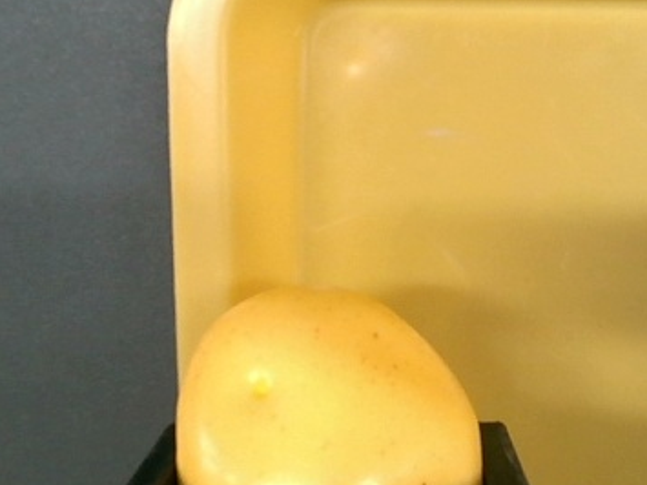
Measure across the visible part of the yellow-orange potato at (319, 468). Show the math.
True span ≈ 5.5 cm
Edge pixels: (177, 468), (482, 468)
Span in pixels = 482 − 177 = 305 px
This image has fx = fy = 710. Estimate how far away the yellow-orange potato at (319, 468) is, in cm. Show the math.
Distance = focal length × true span / span in pixels = 710 × 5.5 / 305 = 12.8 cm
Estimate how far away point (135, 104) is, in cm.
19.1
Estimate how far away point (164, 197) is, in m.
0.194
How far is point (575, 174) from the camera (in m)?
0.179
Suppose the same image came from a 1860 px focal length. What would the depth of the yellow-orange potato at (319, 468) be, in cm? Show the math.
Distance = focal length × true span / span in pixels = 1860 × 5.5 / 305 = 33.5 cm
